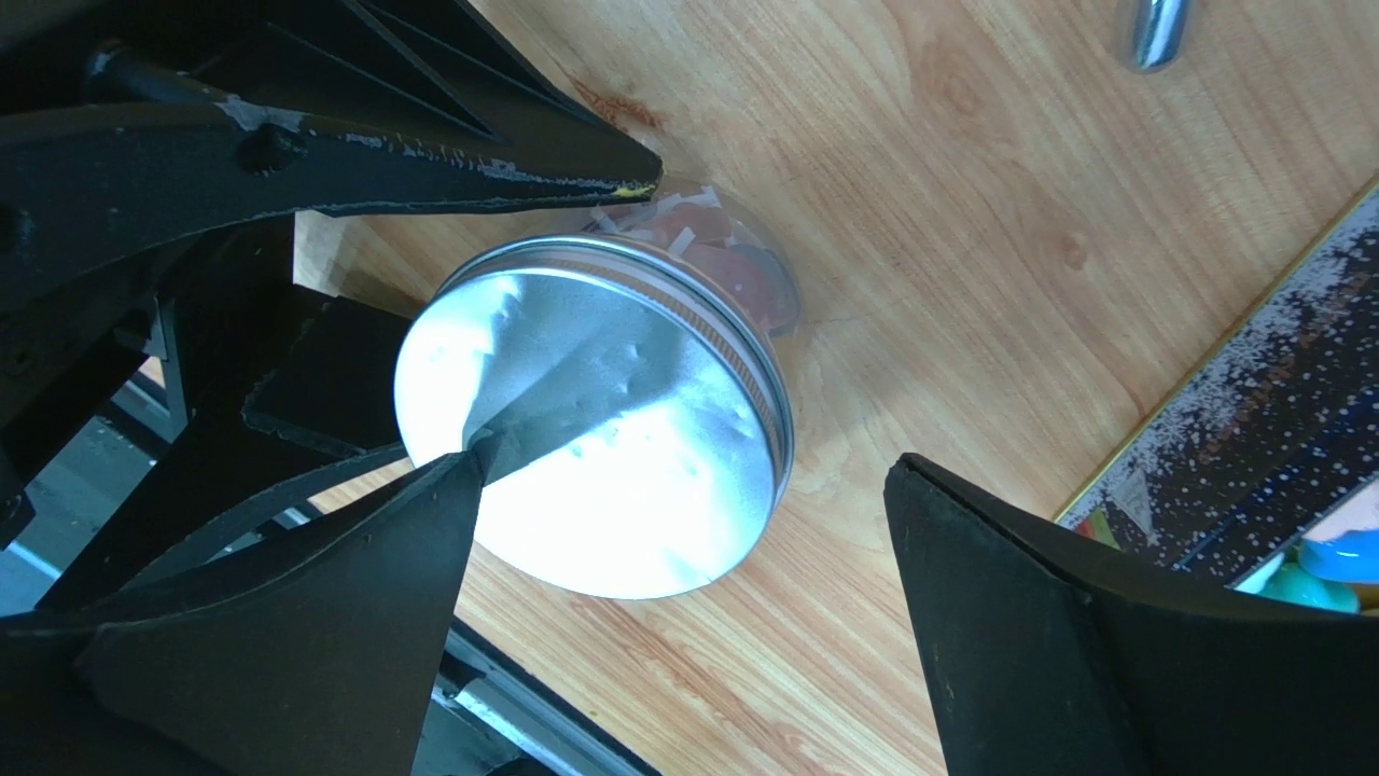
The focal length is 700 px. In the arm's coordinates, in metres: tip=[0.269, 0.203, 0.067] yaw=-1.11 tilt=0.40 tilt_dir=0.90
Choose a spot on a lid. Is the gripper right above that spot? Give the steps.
Lid: at (631, 438)
Where the gripper would land: (677, 465)
Error right in the image ≈ -0.005 m
Error up in the image ≈ 0.016 m
Image right, in the arm's axes = (cos(yaw), sin(yaw)) = (cos(-1.11), sin(-1.11)) = (0.445, -0.896)
Image up, in the arm's axes = (-sin(yaw), cos(yaw)) = (0.896, 0.445)
Move = error right * image right + error up * image up = -0.005 * (0.445, -0.896) + 0.016 * (0.896, 0.445) = (0.012, 0.012) m
Goal = tip + move = (0.269, 0.203) + (0.012, 0.012) = (0.281, 0.215) m
Distance to move = sqrt(0.012^2 + 0.012^2) = 0.017 m
Lined up (within 0.02 m)? 0.017 < 0.02, so yes
